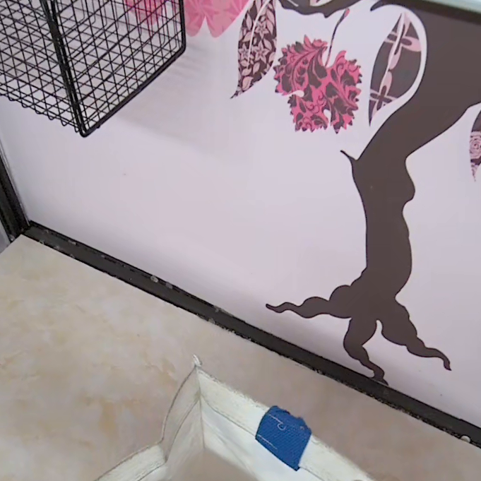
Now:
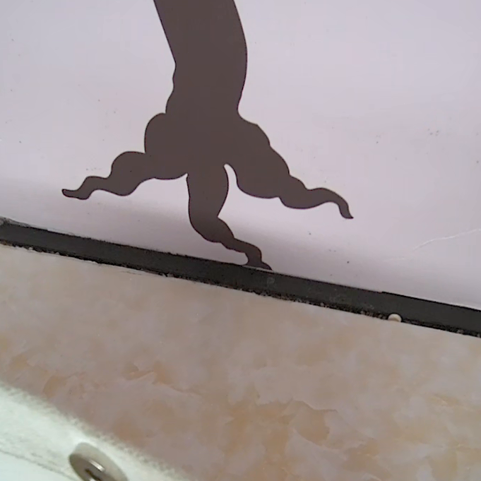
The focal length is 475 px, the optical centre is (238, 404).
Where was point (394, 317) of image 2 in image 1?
[465, 438]
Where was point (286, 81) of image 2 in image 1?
[430, 293]
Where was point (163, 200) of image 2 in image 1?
[328, 326]
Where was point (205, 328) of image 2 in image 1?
[341, 414]
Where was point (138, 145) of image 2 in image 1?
[325, 296]
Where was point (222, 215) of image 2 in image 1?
[365, 346]
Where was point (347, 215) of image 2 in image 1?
[447, 368]
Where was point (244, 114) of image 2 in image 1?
[398, 299]
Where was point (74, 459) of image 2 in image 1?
[357, 480]
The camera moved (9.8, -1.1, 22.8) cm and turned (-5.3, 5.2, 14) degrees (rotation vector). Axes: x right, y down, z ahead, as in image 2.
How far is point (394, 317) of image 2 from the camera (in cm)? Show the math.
In image 1: (465, 438)
Lens distortion: small, but non-square pixels can throw off triangulation
Depth by eye ≈ 41.7 cm
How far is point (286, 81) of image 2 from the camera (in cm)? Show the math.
In image 1: (430, 293)
Lens distortion: small, but non-square pixels can throw off triangulation
Depth by eye ≈ 31.8 cm
